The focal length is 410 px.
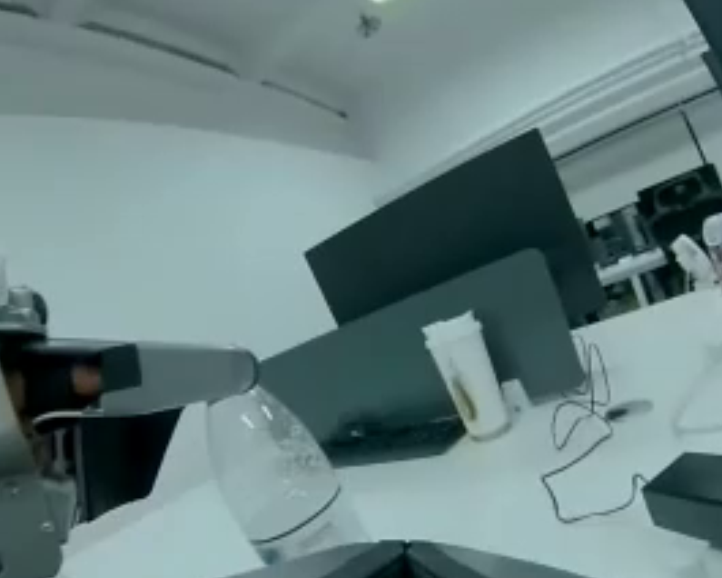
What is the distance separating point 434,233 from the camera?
2.740 ft

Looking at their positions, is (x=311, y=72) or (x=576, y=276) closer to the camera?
(x=576, y=276)

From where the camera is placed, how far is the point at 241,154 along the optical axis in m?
2.669

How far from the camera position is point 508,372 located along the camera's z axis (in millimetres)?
642

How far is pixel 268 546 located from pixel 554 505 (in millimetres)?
273

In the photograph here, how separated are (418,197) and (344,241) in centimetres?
20.9

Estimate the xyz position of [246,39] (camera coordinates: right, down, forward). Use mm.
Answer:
(-897, -1896, 2946)

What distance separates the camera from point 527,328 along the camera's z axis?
2.016ft

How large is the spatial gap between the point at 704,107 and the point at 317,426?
359.6cm

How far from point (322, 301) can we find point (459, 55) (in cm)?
234.5

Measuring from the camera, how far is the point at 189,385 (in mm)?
180

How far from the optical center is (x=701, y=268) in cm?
90.4

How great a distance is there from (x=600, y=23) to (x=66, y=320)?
3.724 m

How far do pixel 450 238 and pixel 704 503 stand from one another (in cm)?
69.3

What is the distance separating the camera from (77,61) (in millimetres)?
2006

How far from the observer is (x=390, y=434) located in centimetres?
75.5

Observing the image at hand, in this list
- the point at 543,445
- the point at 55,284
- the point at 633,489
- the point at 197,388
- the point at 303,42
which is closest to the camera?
the point at 197,388

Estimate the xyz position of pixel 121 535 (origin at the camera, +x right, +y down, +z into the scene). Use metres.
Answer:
(-0.587, 0.560, 0.820)

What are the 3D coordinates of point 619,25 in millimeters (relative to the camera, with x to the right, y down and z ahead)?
(1806, -1999, 2440)

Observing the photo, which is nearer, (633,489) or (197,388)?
(197,388)

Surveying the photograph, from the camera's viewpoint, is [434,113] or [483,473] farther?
[434,113]

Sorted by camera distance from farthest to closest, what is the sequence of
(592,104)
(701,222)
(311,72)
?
(311,72), (592,104), (701,222)

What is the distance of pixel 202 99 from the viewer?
8.597 ft
